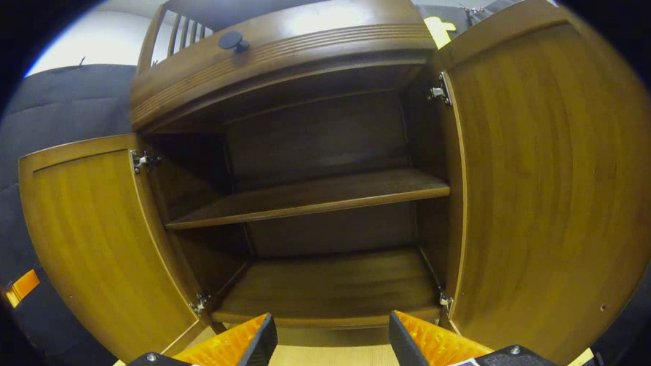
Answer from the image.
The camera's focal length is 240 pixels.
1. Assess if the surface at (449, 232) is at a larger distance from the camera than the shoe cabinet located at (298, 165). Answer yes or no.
no
